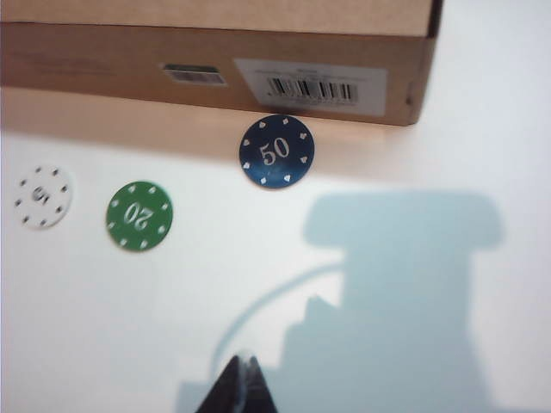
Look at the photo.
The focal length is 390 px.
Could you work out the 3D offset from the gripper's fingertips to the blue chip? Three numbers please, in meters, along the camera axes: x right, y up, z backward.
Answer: (0.007, 0.065, -0.100)
